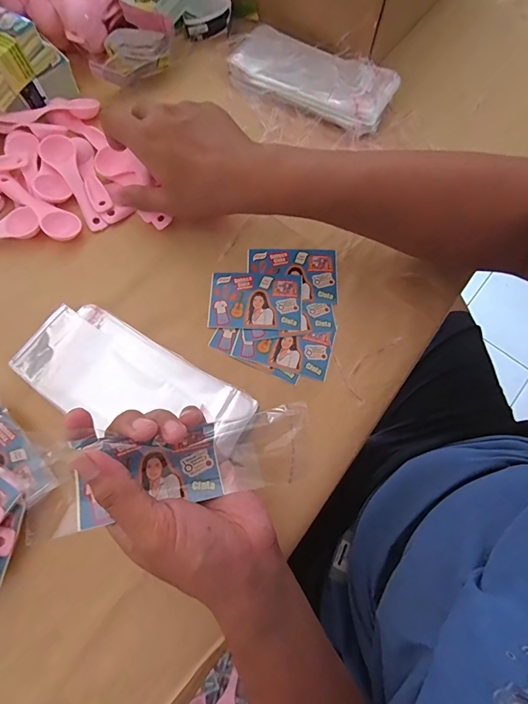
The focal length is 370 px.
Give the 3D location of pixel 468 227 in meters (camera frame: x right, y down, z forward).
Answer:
(0.164, -0.100, 0.298)

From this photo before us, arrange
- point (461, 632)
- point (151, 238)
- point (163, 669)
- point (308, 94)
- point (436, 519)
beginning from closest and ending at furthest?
point (461, 632), point (163, 669), point (436, 519), point (151, 238), point (308, 94)

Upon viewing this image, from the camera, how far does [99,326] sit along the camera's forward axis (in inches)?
13.34

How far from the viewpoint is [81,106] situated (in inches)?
17.12

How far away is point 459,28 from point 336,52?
26.4 cm

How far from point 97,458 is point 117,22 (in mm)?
548

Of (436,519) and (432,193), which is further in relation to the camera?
(436,519)

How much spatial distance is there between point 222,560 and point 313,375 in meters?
0.178

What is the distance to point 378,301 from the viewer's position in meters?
0.368

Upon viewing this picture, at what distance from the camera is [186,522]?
215 millimetres

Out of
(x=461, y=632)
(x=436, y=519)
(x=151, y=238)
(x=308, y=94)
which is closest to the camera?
(x=461, y=632)

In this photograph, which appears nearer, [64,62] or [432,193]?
[432,193]

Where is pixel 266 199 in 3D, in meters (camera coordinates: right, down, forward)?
(0.002, -0.125, 0.303)

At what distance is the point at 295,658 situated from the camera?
250 millimetres

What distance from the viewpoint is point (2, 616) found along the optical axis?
0.913 feet

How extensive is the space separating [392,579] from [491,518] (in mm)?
103

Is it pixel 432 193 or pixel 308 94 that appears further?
pixel 308 94

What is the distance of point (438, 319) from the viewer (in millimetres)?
365

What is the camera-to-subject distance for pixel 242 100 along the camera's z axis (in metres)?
0.441

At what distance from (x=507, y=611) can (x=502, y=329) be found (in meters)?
1.236

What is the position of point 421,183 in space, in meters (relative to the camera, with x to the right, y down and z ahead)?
(0.125, -0.134, 0.295)

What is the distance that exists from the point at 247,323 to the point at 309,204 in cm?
12.0

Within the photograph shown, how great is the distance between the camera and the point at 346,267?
381mm
